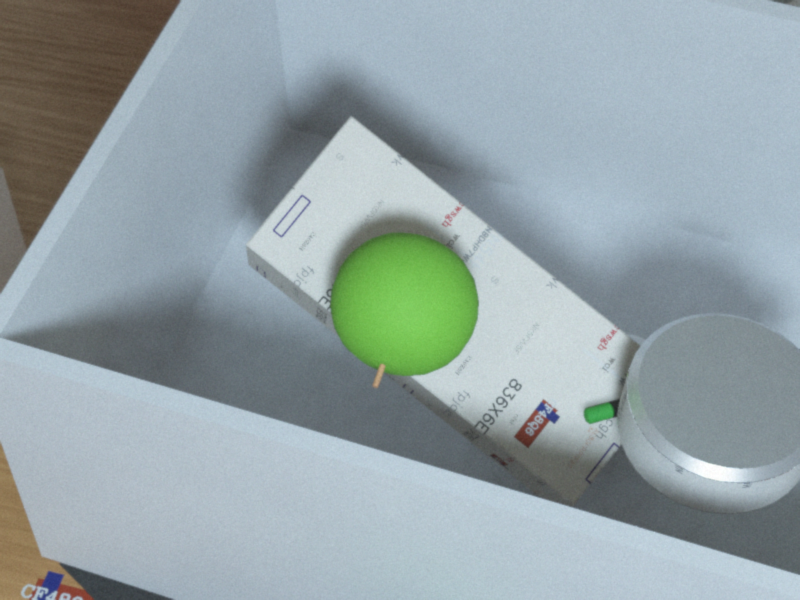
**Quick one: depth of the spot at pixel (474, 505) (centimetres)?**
76.8

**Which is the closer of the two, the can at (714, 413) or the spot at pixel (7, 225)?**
can at (714, 413)

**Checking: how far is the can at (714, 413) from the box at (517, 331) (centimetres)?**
10.1

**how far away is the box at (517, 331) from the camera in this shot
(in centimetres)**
88.6

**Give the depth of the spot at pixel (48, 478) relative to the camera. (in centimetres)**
88.4

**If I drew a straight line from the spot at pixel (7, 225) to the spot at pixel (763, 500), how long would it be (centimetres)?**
119.5

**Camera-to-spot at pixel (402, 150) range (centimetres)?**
108.9

